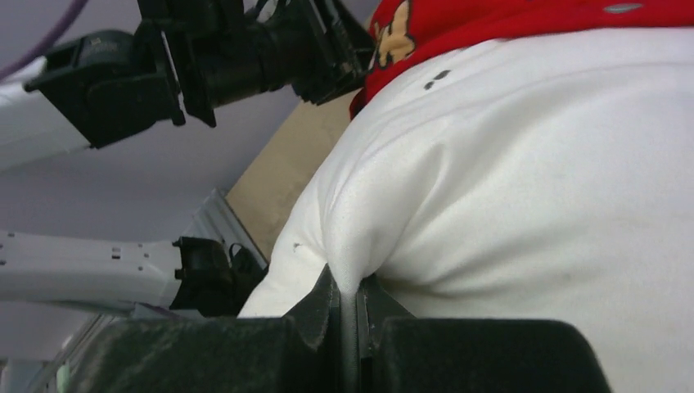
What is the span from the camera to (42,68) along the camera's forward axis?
0.245m

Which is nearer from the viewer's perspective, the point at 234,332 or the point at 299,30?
the point at 234,332

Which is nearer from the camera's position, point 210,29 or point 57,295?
point 210,29

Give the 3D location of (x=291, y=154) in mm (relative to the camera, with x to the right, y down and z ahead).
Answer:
(-113, -86, 651)

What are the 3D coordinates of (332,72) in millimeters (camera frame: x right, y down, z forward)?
(-19, -115, 316)

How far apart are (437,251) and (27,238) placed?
0.409 metres

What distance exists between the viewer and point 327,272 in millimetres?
120

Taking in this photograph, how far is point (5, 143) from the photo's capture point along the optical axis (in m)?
0.249

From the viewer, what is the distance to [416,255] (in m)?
0.133

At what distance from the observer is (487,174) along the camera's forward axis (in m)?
0.131

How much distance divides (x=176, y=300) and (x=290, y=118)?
1.343ft

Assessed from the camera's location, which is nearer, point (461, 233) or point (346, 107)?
point (461, 233)

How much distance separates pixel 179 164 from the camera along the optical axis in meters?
0.664

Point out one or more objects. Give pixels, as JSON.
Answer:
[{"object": "pillowcase hem", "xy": [507, 20]}]

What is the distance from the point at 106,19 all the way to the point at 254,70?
0.377 meters

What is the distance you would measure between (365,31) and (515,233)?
0.281 m

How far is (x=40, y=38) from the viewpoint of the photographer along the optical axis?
47.3 cm

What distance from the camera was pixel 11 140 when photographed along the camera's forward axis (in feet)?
0.814
